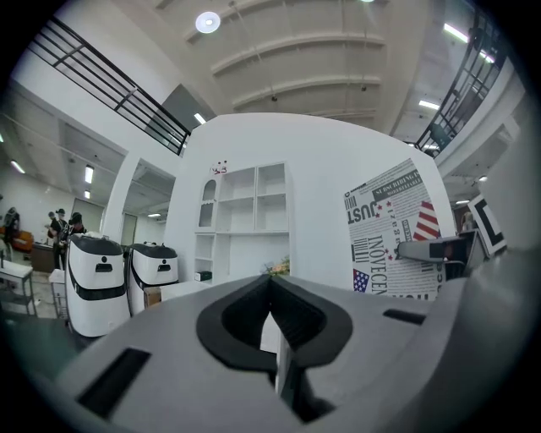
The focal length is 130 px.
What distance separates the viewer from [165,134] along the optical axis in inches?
81.90

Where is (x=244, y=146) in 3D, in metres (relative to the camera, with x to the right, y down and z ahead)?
(-0.371, -1.004, 1.729)

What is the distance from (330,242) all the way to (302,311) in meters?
1.160

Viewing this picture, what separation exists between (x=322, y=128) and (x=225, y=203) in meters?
1.541

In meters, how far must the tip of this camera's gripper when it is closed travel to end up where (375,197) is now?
0.240

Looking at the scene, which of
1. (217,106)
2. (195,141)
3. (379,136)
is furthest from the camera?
(217,106)

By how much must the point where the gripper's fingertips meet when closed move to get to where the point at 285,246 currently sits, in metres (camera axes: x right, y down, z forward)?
(0.135, 0.242, 1.066)

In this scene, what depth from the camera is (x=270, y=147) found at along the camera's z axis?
1.578 m

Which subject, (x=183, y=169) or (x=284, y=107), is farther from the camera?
(x=284, y=107)

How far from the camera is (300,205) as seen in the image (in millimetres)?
1259

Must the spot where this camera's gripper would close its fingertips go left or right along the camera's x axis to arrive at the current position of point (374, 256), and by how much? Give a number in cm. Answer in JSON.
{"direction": "right", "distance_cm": 18.2}

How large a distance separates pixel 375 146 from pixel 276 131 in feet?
4.296

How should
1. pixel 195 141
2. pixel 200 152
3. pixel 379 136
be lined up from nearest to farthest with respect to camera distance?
pixel 379 136 < pixel 200 152 < pixel 195 141

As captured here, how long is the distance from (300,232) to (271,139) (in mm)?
1295

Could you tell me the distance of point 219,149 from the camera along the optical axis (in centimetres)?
190.4

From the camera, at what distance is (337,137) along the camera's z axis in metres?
1.332

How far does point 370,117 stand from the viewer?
10.189 feet

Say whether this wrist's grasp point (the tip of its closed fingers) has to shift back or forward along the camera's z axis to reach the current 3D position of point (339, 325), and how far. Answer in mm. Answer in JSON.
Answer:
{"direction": "back", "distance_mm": 67}

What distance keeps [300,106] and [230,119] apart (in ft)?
10.889

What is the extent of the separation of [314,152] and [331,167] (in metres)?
0.290

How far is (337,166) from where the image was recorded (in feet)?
4.075

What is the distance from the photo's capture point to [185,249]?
5.127 feet

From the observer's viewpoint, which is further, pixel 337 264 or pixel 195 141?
pixel 195 141

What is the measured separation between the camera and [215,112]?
133.90 inches

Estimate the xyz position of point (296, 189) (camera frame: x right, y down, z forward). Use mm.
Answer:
(277, -275, 1318)

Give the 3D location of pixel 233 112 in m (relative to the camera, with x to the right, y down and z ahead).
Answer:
(-1.443, -4.107, 4.187)
